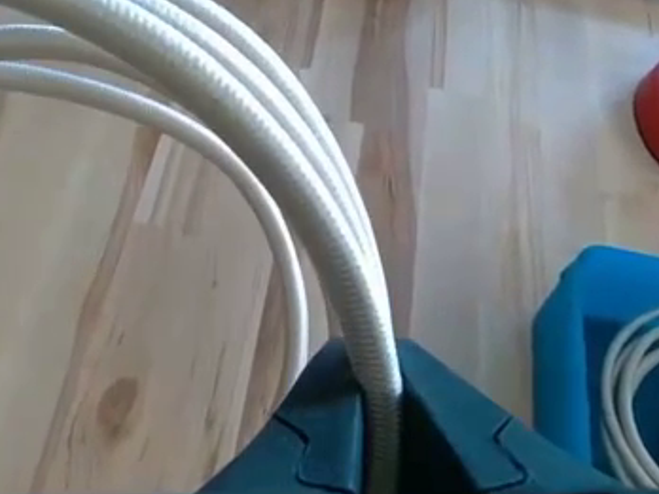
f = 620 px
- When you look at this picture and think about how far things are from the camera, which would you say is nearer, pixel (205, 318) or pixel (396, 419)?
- Pixel (396, 419)
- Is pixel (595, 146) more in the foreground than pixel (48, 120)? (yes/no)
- No
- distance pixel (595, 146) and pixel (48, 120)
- 0.390 meters
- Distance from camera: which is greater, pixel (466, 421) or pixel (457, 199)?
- Pixel (457, 199)
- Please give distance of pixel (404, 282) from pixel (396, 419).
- 0.303 meters
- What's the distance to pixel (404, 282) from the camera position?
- 0.385 meters
